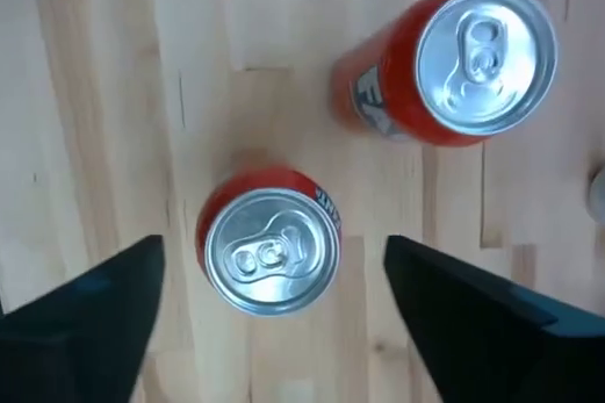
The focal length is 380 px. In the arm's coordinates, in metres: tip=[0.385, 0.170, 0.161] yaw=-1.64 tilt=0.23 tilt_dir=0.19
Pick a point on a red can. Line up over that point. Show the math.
Red can: pixel (271, 251)
Where the gripper would land: (281, 221)
Offset right in the image ≈ -0.004 m
Offset up in the image ≈ -0.012 m
Image right, in the arm's axes = (cos(yaw), sin(yaw)) = (cos(-1.64), sin(-1.64)) = (-0.069, -0.998)
Image up, in the arm's axes = (-sin(yaw), cos(yaw)) = (0.998, -0.069)
Move = offset right × image right + offset up × image up = -0.004 × (-0.069, -0.998) + (-0.012) × (0.998, -0.069) = (-0.012, 0.005) m
Goal = tip + move = (0.385, 0.170) + (-0.012, 0.005) = (0.373, 0.175) m
Distance to move = √((-0.012)² + 0.005²) = 0.013 m
Already lined up (within 0.02 m)? 0.013 < 0.02, so yes
